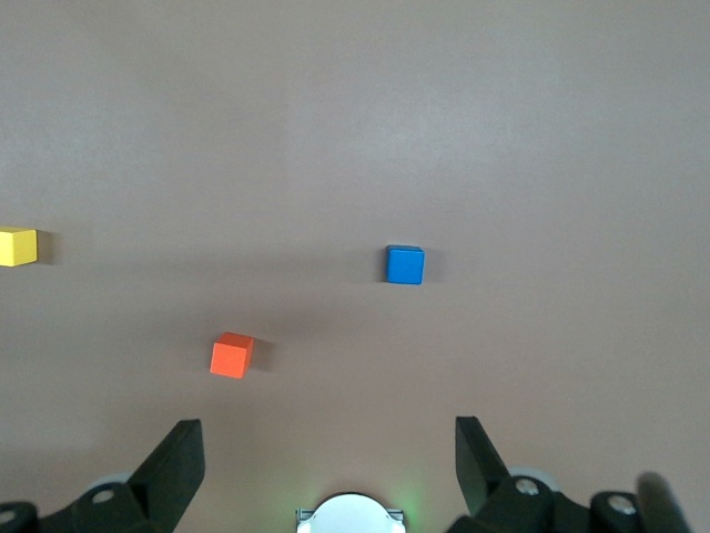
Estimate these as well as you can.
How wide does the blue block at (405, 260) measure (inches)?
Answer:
About 2.0 inches, judging by the image.
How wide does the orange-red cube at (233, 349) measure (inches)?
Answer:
About 2.2 inches, judging by the image.
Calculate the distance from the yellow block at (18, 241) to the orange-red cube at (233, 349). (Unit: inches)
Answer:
It's about 13.7 inches.
